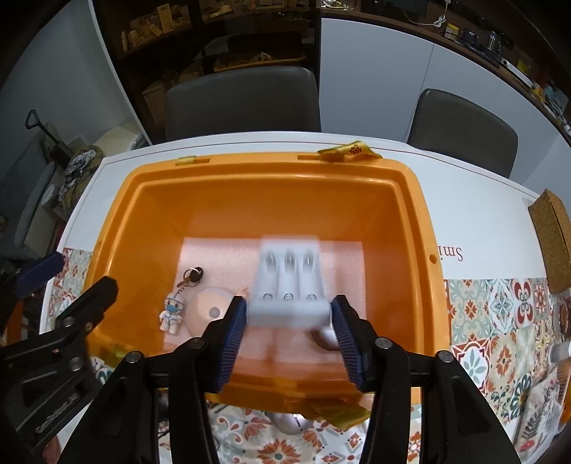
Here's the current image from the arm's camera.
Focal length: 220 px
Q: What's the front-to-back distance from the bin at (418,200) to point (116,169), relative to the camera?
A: 26.4 cm.
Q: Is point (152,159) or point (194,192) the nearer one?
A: Point (194,192).
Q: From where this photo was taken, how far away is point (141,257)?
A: 20.5 cm.
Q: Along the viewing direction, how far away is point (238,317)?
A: 10.0 cm.
